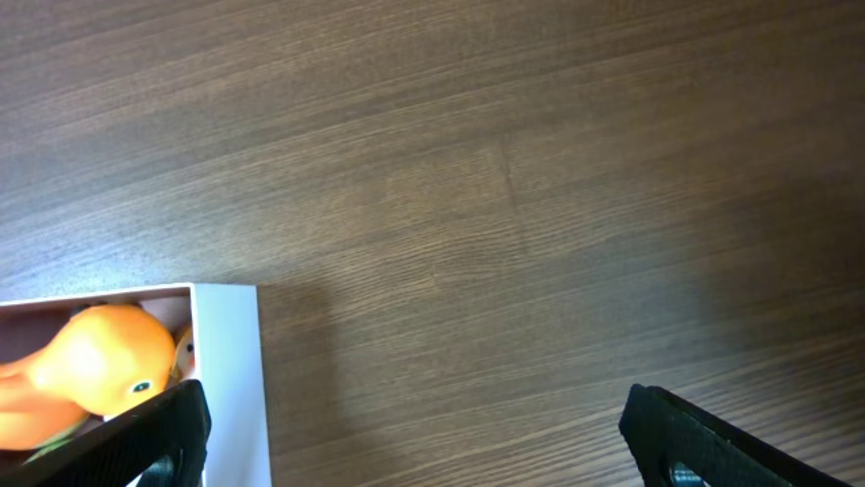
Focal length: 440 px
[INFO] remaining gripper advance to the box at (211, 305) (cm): 15
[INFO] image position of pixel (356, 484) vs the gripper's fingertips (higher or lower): lower
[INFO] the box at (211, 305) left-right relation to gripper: left
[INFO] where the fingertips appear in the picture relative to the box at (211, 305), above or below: below
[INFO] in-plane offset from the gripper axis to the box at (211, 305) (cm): left 13, down 7
